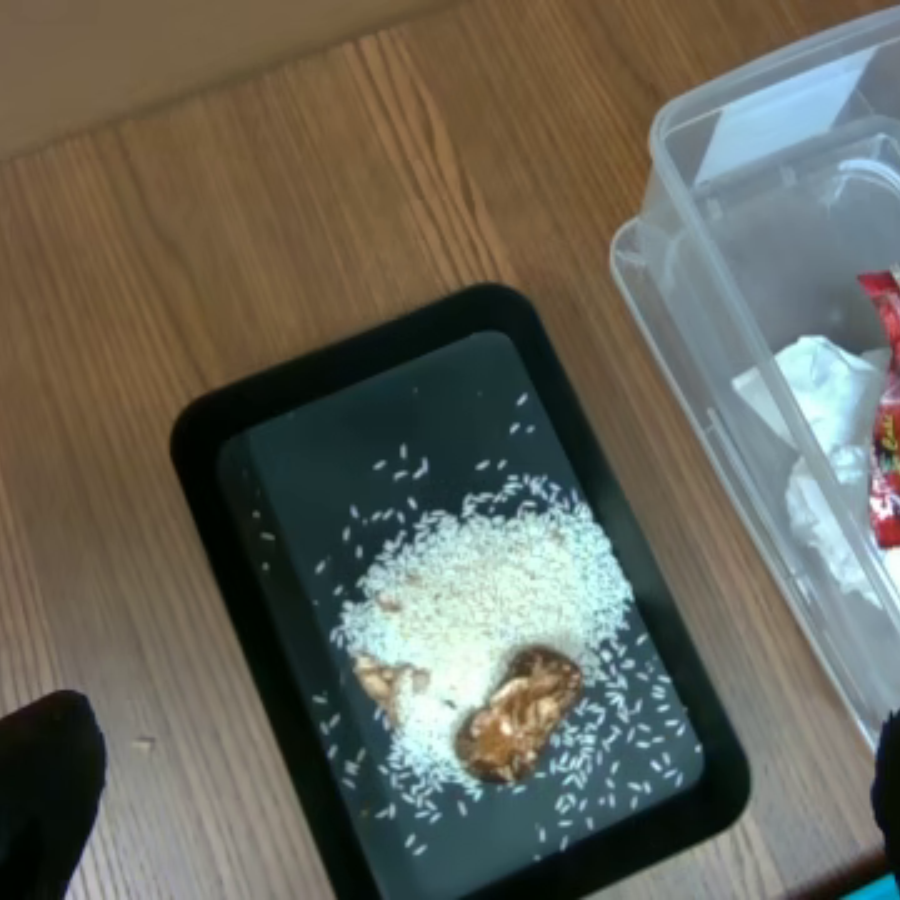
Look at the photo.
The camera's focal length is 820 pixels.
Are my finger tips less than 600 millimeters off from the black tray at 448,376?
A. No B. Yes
B
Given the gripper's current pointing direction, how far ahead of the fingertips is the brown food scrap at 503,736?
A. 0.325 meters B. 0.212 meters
B
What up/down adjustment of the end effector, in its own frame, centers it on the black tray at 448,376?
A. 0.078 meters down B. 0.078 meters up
A
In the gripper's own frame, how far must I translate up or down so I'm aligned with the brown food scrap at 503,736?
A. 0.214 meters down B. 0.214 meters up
A
